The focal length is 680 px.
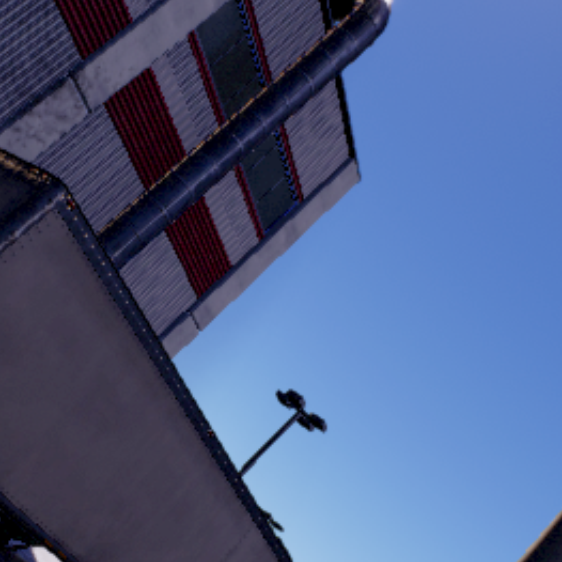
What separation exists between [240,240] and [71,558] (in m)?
13.0

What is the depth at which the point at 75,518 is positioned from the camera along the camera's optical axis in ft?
28.5

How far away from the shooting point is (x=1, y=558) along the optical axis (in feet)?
38.2

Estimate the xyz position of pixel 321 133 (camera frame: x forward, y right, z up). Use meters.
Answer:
(21.61, 1.02, 4.39)

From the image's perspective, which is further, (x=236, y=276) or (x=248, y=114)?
(x=236, y=276)

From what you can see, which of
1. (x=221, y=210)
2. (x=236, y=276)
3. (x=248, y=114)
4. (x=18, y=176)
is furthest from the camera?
(x=236, y=276)

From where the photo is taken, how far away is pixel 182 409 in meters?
9.47

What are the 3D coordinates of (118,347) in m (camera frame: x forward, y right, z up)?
(8.17, -2.03, -0.82)

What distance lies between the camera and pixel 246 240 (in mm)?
20974

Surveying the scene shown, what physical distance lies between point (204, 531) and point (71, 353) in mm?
4833

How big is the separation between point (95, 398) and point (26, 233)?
97.2 inches

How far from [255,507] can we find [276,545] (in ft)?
4.94

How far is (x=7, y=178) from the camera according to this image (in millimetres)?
7183

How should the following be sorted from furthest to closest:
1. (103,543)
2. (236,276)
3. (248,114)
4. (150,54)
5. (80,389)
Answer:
(236,276), (248,114), (150,54), (103,543), (80,389)

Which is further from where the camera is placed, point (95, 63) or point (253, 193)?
point (253, 193)

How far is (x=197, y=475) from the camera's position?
1031cm

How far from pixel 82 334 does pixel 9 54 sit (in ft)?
27.2

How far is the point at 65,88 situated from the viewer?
14309 mm

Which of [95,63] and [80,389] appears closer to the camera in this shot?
[80,389]

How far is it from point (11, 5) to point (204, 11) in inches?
189

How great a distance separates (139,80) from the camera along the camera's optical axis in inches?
627

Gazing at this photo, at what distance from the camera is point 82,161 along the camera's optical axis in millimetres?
15537

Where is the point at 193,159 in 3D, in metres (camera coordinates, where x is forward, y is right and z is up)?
(16.05, -2.15, 2.80)
